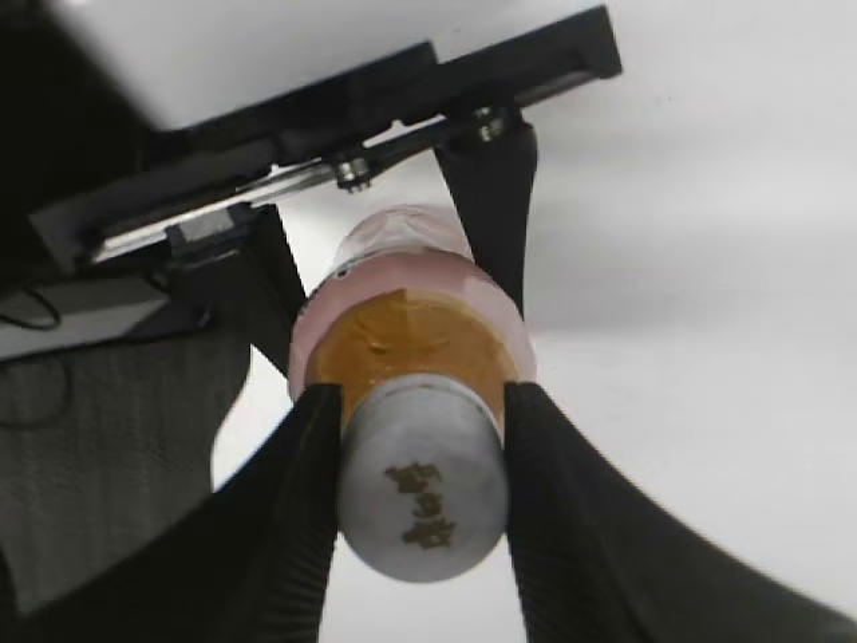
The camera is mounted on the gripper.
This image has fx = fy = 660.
Lining up the fingers on the bottle means moving them 0.000 meters to the left and 0.005 meters up.
The white cap is located 0.016 meters from the end effector's fingertips.
In the pointing direction, the distance still to close between the jaws and the bottle is 0.027 meters.
